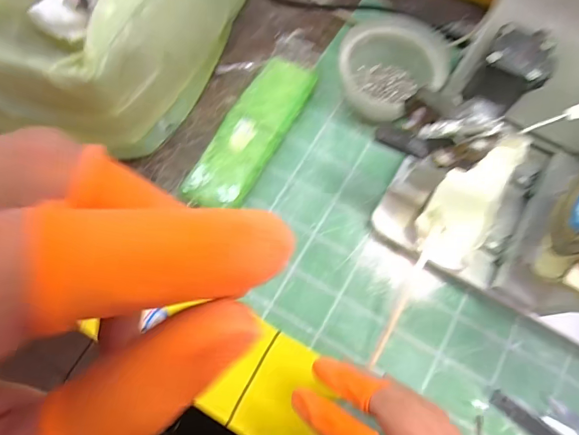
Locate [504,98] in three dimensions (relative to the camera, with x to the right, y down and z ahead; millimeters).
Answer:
(170, -94, 316)

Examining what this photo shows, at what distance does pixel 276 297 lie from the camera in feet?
1.111

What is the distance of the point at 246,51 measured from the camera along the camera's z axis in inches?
17.07

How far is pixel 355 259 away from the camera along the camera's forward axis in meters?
0.353

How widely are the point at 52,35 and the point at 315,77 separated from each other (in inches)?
9.69

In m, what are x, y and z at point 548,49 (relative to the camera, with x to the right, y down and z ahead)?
(0.195, -0.126, 0.303)

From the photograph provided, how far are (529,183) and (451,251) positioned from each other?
0.329 ft

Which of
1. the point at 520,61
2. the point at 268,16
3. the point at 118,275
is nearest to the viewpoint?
the point at 118,275

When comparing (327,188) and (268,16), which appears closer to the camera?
(327,188)

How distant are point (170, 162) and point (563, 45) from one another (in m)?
0.342

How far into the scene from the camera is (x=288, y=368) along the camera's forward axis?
1.006 ft

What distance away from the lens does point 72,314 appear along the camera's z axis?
0.060 metres

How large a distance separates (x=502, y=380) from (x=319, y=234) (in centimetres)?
19.5

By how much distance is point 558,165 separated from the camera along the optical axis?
34.5 cm

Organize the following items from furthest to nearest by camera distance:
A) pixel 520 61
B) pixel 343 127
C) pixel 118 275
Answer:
pixel 343 127
pixel 520 61
pixel 118 275

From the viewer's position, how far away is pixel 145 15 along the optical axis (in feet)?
0.997

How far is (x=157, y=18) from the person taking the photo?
0.317 meters

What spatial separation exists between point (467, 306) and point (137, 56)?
351 millimetres

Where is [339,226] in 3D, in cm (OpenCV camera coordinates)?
(4.6, 0.9, 36.4)

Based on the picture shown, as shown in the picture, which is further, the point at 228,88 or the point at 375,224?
the point at 228,88

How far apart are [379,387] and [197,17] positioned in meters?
0.342

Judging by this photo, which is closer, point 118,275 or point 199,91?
point 118,275

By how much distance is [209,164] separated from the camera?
36.2cm
